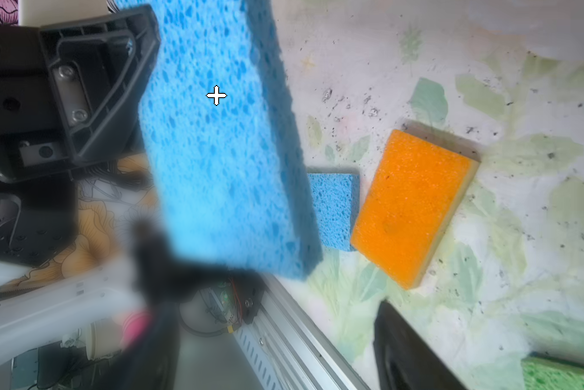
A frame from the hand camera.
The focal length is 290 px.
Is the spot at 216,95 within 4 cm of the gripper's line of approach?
No
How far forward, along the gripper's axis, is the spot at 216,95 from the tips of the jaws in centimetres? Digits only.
3.5
